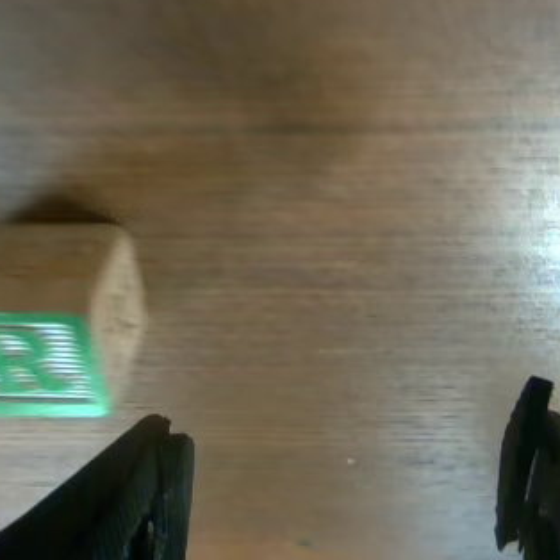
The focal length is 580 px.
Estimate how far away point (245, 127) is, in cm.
11.7
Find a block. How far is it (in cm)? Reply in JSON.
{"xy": [36, 325], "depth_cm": 10.5}
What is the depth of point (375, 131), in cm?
11.7
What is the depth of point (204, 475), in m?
0.184
